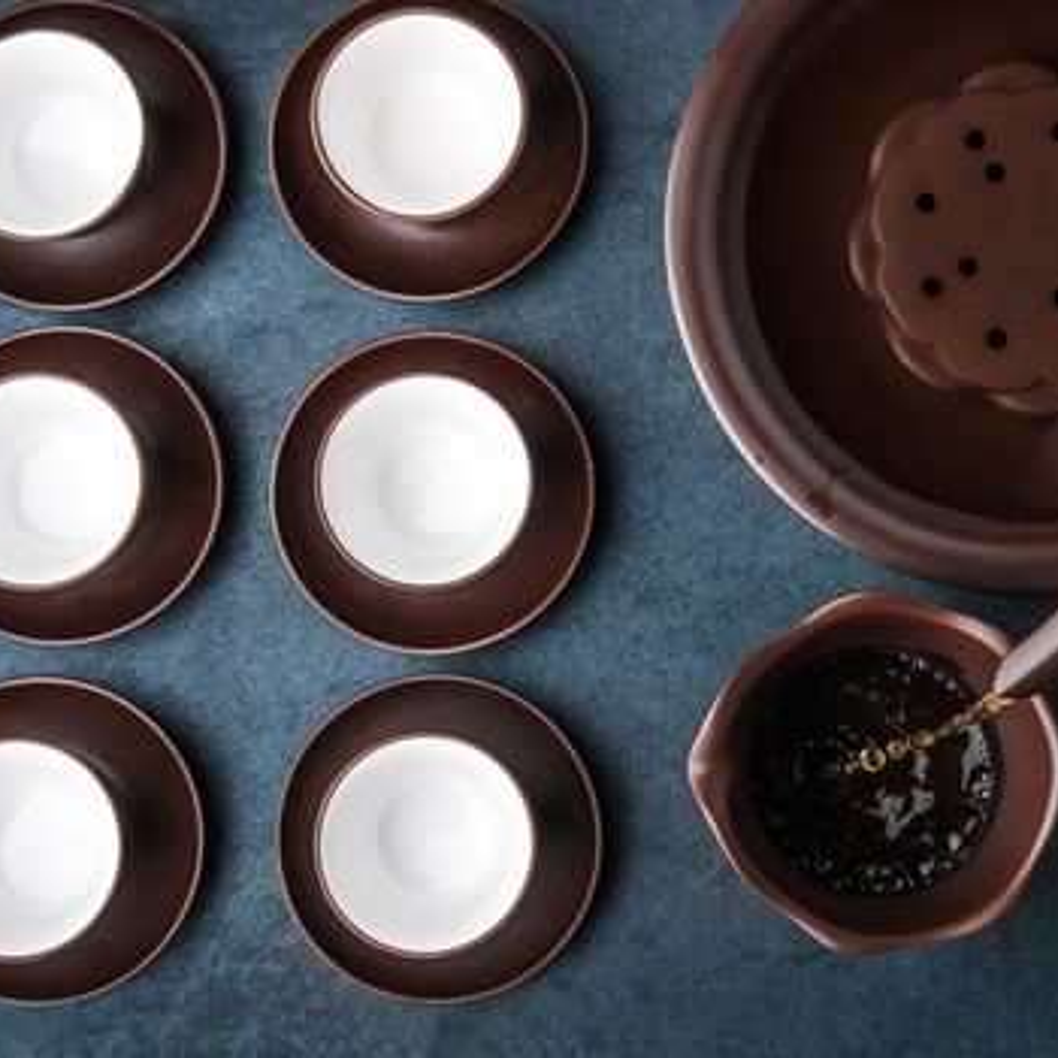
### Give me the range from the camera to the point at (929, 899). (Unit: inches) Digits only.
26.1

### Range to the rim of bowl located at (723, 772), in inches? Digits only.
25.5

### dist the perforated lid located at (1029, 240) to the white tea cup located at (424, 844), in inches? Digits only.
9.4

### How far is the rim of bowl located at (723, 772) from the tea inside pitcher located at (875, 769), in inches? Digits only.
2.1

